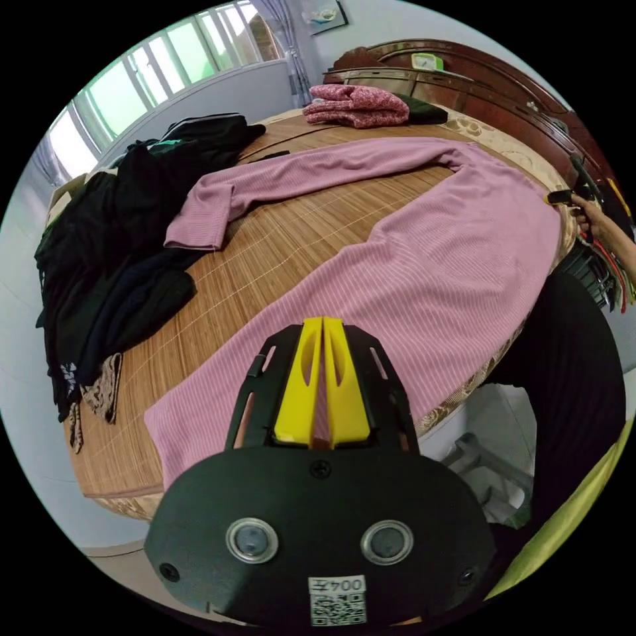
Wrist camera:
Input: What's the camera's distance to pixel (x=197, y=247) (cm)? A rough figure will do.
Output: The camera is 35 cm from pixel (x=197, y=247).
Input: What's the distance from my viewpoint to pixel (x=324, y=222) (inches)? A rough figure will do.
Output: Approximately 13 in.
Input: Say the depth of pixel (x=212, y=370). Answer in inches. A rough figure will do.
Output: Depth: 9 in.
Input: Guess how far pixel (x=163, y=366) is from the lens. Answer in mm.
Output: 273 mm or so.
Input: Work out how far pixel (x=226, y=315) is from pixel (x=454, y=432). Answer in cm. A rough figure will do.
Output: Looks like 112 cm.
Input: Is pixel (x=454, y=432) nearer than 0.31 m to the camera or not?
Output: No
